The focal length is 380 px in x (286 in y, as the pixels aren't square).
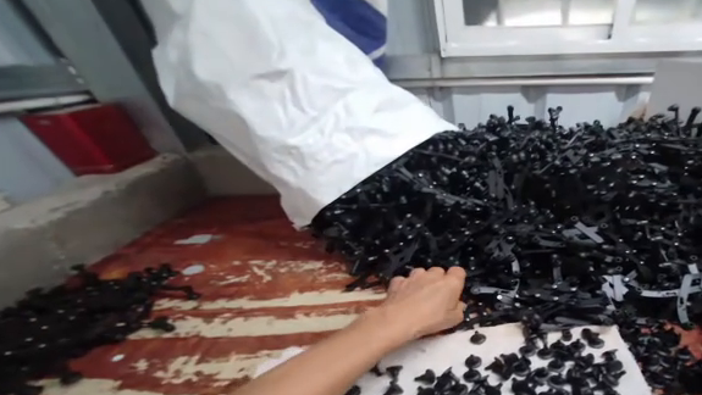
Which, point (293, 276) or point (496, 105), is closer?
point (293, 276)

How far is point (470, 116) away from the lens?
0.884 m

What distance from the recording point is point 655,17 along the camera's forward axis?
67.3cm

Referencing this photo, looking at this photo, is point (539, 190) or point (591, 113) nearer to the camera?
point (539, 190)

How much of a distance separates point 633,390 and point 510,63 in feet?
2.694

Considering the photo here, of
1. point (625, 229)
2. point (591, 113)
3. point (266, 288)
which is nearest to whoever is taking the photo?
point (625, 229)

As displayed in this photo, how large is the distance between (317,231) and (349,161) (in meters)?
0.224

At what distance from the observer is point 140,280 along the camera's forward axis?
629mm

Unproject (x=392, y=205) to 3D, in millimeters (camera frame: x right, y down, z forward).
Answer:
(54, 13, 521)

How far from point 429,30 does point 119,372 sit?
0.837m

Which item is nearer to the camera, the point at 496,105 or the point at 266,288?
the point at 266,288

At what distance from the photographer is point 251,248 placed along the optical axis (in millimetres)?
707

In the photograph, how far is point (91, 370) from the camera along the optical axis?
0.477 metres

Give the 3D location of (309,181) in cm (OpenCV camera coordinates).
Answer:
(-4.3, -2.1, 51.7)

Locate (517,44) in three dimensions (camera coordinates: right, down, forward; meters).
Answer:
(0.327, -0.404, 0.782)

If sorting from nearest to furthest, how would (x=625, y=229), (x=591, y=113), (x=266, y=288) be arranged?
(x=625, y=229), (x=266, y=288), (x=591, y=113)

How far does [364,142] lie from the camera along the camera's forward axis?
512 millimetres

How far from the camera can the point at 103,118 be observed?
3.161ft

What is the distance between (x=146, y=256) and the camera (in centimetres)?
74.2

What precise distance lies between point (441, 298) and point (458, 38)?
2.364ft

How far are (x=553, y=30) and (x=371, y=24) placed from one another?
14.10 inches

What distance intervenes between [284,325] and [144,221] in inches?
19.16

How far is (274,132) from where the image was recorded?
51.5cm
